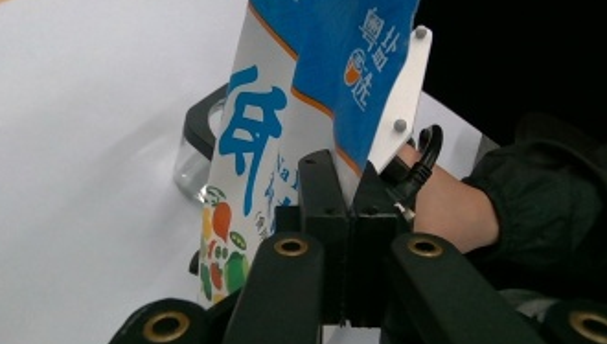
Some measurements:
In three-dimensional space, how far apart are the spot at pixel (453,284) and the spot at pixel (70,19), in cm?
I get 45.7 centimetres.
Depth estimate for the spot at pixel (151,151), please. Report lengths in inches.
Roughly 13.7 inches from the viewpoint.
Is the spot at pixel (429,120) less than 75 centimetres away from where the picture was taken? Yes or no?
Yes
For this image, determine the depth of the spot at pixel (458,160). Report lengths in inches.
That's 20.0 inches.
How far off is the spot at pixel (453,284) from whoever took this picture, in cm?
That's 6.5 centimetres.
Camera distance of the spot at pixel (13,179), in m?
Somewhere near 0.291 metres.
